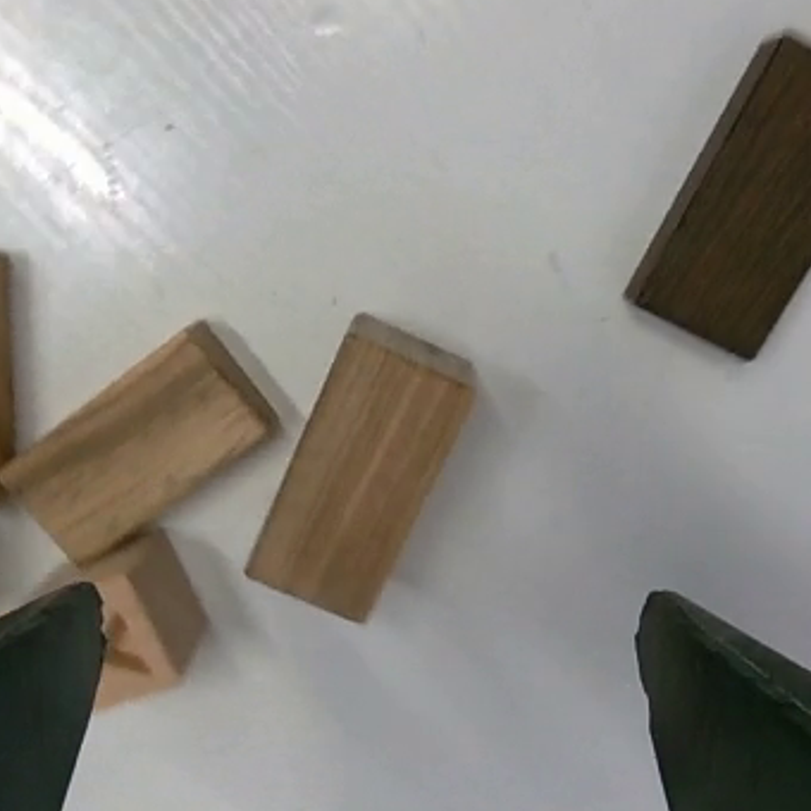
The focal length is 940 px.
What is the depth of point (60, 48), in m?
0.198
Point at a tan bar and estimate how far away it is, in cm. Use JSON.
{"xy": [361, 468], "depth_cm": 19.7}
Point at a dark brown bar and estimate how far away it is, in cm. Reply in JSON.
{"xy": [769, 192], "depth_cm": 18.9}
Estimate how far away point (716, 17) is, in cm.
19.2
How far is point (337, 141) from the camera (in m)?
0.203
